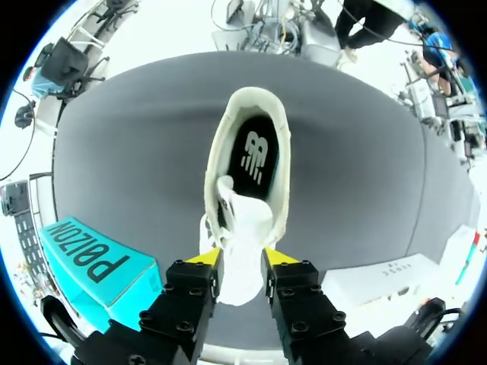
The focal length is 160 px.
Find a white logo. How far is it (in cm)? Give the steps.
Pixel: (256, 144)
Edge pixels: (246, 155), (265, 160)
Span in the image = √((265 - 246)² + (160 - 155)²) = 20 px
Actual span ≈ 2.3 cm
Depth = focal length · actual span / span in the image = 160 · 2.3 / 20 = 18.4 cm
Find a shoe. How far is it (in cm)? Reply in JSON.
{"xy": [247, 175], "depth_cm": 19.5}
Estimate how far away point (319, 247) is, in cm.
23.4
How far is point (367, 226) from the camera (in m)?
0.225
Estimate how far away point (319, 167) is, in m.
0.221
